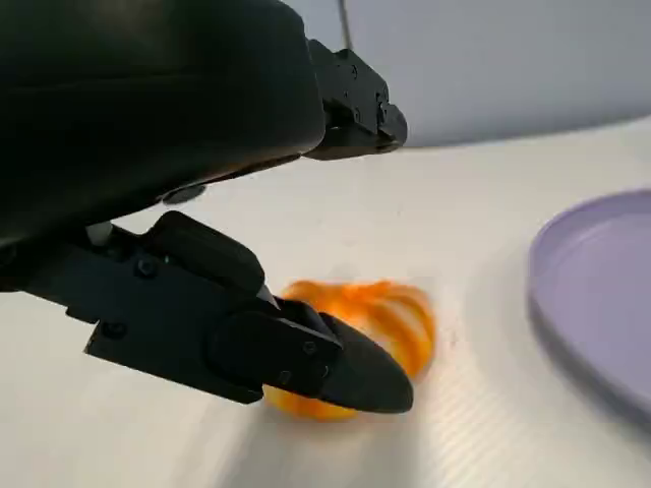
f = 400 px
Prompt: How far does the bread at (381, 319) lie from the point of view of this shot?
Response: Roughly 202 millimetres.

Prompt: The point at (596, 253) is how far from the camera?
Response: About 264 millimetres.

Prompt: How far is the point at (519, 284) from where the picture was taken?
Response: Roughly 275 millimetres from the viewpoint.

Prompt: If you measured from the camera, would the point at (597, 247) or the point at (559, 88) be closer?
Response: The closer one is the point at (597, 247).

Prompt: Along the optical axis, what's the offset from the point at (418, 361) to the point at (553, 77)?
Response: The point at (553, 77) sits 218 millimetres further back.

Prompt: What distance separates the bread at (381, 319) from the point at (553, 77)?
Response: Best guess: 377 millimetres.

